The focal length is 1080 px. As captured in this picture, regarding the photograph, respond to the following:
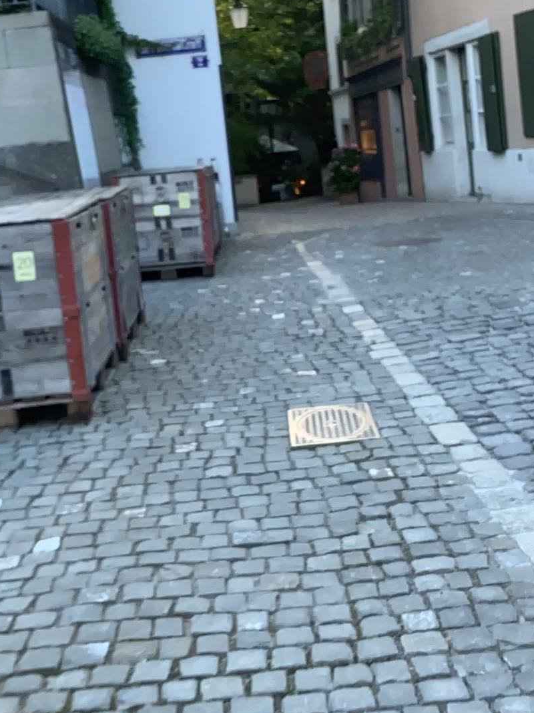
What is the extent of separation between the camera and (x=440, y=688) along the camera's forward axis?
8.15ft

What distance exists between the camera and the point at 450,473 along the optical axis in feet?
12.5

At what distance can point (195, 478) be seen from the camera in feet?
13.2

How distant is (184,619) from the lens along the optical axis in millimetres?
2929

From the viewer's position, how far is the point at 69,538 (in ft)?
11.6

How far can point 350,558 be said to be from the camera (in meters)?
3.21

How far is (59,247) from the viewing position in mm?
4824

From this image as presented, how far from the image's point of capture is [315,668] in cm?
262
